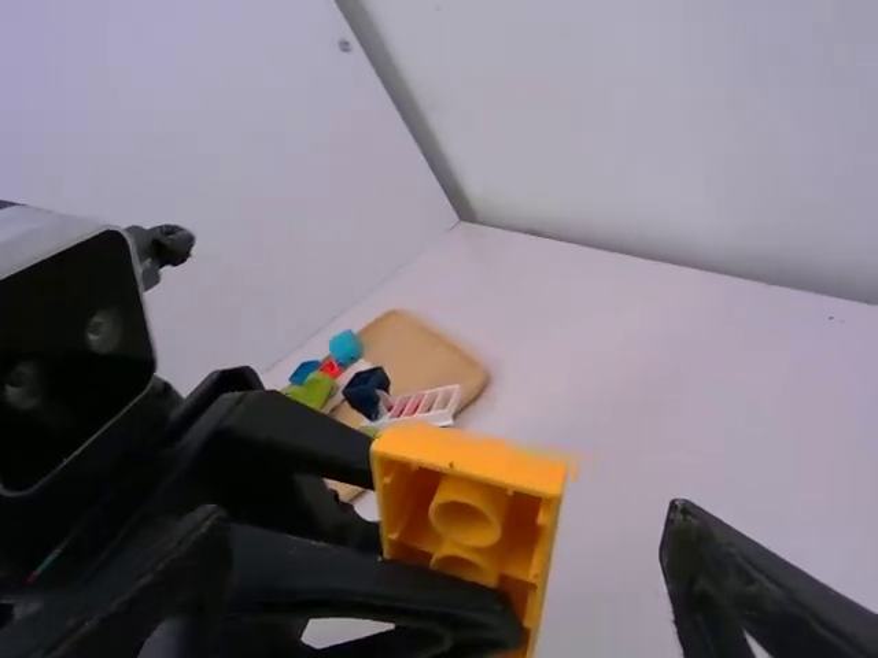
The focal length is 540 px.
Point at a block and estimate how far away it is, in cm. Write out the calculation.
Location: (468, 501)
Endpoints: (382, 523), (550, 555)
Size in the image = √((550 - 382)² + (555 - 523)²) = 171 px
Real size ≈ 3.1 cm
Depth = focal length × real size / size in the image = 540 × 3.1 / 171 = 9.8 cm
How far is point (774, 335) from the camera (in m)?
0.381
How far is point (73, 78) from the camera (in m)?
0.593
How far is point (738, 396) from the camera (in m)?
0.356
